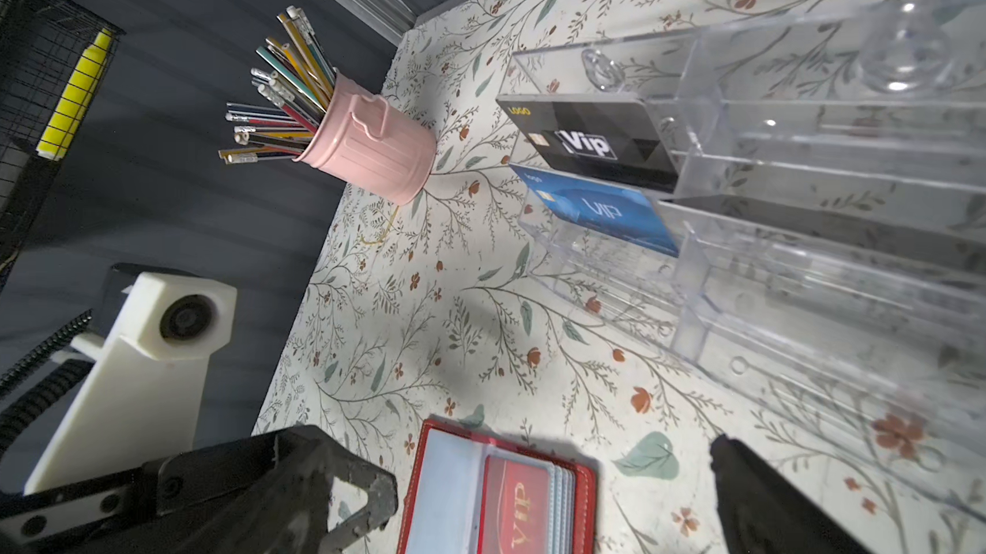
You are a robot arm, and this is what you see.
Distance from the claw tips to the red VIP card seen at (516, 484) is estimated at 14.5 centimetres.
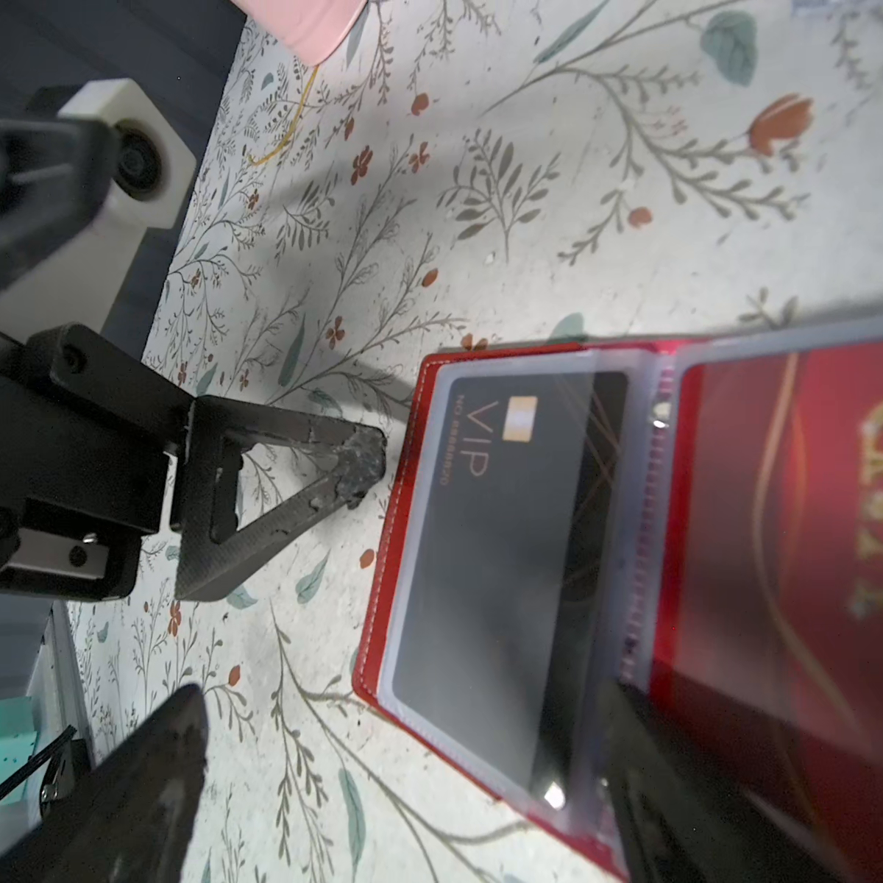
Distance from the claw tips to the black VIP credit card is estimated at 3.2 centimetres.
